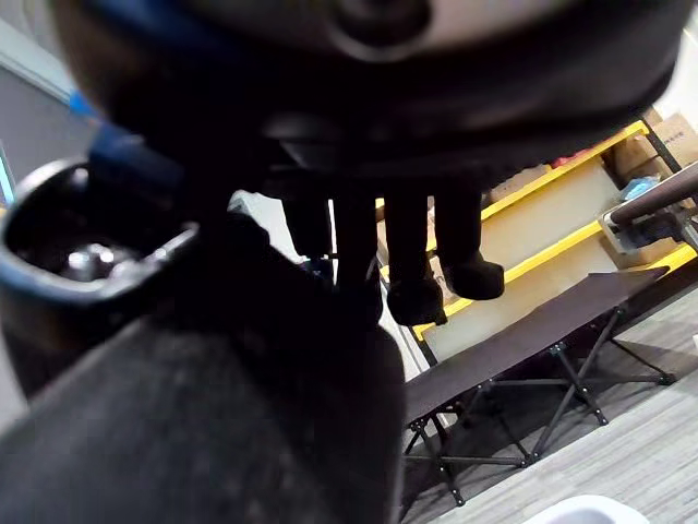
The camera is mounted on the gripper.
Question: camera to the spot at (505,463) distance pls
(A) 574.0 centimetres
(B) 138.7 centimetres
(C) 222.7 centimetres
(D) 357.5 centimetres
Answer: (B)

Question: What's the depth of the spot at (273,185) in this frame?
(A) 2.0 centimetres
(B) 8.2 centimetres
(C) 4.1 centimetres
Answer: (B)

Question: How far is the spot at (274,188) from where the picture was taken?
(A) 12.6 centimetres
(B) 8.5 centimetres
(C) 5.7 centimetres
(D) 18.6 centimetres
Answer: (B)

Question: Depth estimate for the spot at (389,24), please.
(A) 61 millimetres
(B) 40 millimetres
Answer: (B)

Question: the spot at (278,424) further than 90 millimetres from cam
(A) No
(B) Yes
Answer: (A)

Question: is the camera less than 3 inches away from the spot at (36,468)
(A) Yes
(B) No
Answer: (A)

